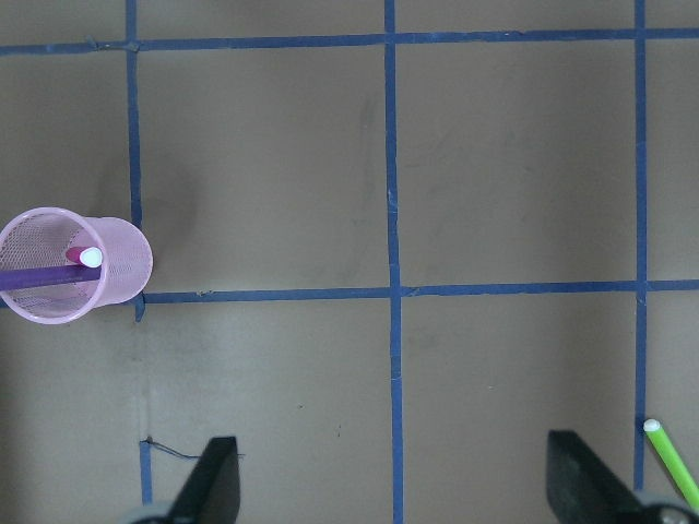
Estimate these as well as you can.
- The cup near (120,268) nearer to the lens than the point at (530,433)? Reply YES or NO.
- YES
- What is the distance between the camera and the point at (98,376)? A rough figure will do.
- 491 mm
- Any idea how far the cup near (120,268) is from the point at (98,376)? A rough figure will do.
- 144 mm
- I'd like to know the distance between the point at (144,270) and the point at (272,169). A rough figure will do.
- 149 mm
- Please tell me the depth of the point at (172,67) as seen from the camera. A rough figure will do.
- 477 mm
- Where along the depth axis is the point at (144,270), counting from the camera? A rough figure will do.
- 463 mm
- Find the distance between the point at (312,373) and the camera. A rough figure will do.
- 491 mm
